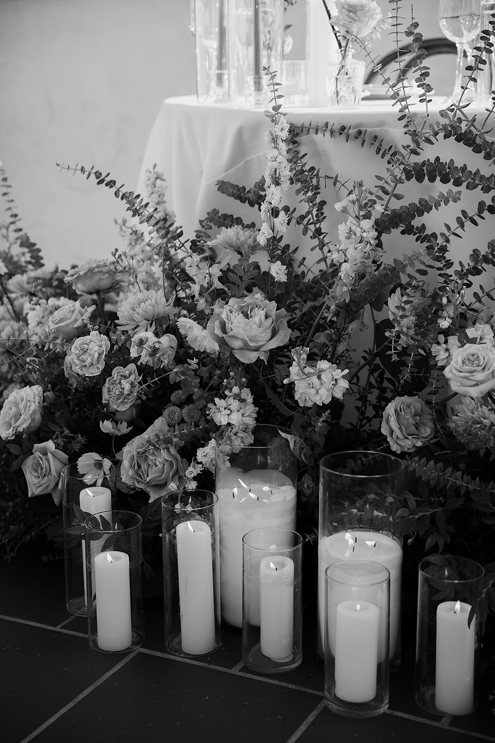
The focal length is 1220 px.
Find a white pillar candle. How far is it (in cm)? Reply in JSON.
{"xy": [246, 519], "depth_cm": 173.5}
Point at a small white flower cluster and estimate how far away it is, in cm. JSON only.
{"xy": [275, 180], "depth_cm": 172.5}
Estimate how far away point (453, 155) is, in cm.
172.6
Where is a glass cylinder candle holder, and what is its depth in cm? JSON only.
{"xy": [361, 525], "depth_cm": 166.1}
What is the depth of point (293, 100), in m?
2.053
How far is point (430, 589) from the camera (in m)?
1.560
